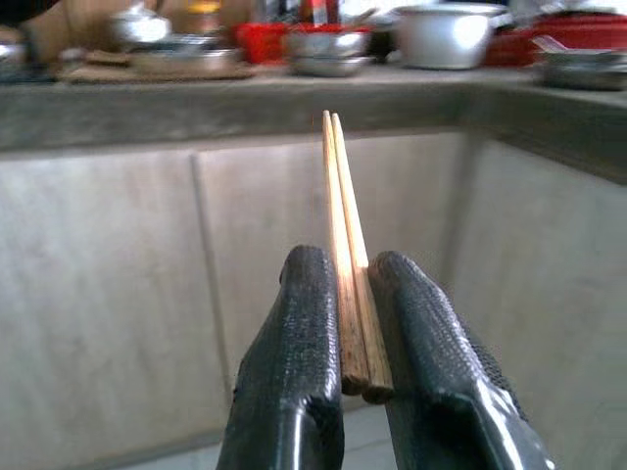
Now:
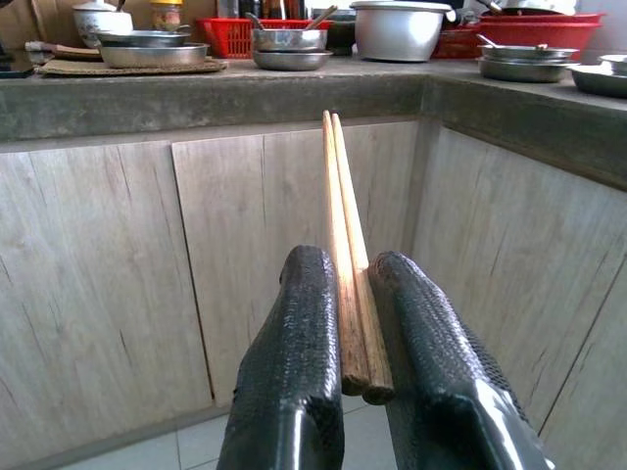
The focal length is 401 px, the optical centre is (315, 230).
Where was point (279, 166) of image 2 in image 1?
[310, 179]
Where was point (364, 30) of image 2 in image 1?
[407, 36]
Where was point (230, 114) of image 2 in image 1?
[259, 122]
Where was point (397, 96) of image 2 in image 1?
[440, 105]
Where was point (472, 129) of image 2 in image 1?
[525, 143]
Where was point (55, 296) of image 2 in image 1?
[74, 308]
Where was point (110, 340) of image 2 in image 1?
[128, 355]
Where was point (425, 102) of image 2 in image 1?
[471, 112]
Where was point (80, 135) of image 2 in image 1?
[103, 143]
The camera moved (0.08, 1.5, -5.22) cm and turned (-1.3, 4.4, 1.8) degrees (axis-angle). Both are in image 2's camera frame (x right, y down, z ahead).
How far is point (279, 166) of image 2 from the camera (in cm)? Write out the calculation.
Same point in image 1: (310, 179)
Lens distortion: small
With the camera's turn undone = (310, 179) rotated by (1.3, -4.4, -1.8) degrees = (277, 170)
Disparity in y = 170 - 166 = 4 px, too small to triangulate
Depth ~ 73.1 cm
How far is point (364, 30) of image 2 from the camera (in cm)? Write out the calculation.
Same point in image 1: (407, 36)
Lens distortion: small
With the camera's turn undone = (407, 36) rotated by (1.3, -4.4, -1.8) degrees = (370, 25)
Disparity in x = 370 - 364 = 6 px, too small to triangulate
Depth ~ 94.8 cm
